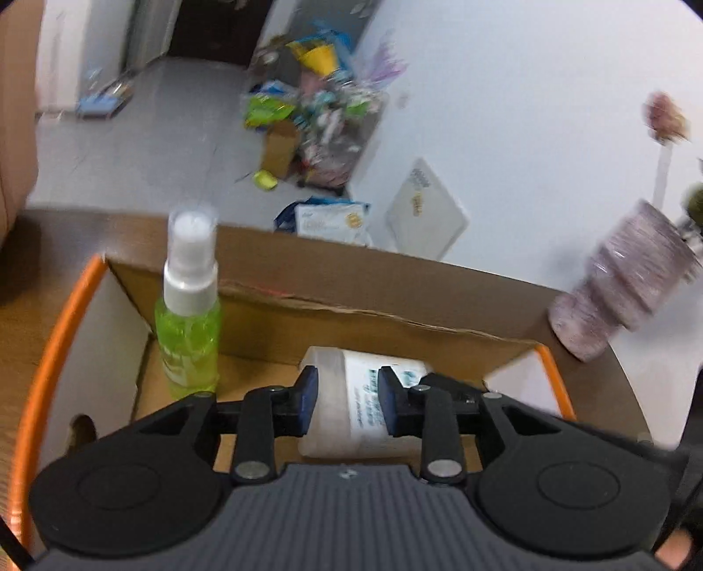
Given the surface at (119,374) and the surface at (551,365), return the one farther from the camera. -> The surface at (551,365).
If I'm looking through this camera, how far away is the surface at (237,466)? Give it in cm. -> 6 centimetres.
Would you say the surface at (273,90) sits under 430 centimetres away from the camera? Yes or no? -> Yes.
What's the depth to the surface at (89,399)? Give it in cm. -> 11 centimetres.
